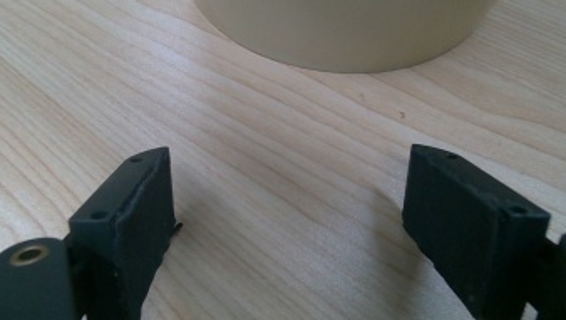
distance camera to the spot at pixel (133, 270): 6.4 centimeters
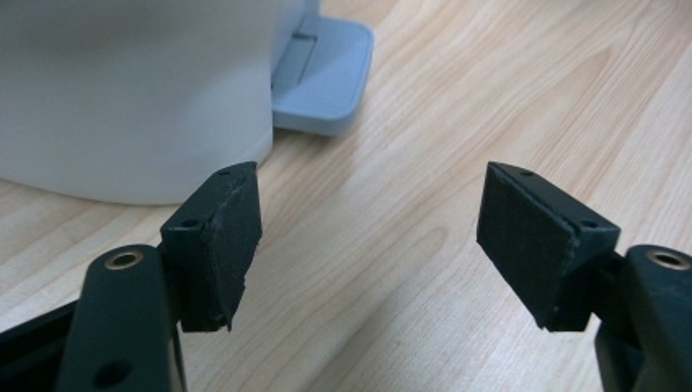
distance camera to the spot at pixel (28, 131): 10.7 centimeters
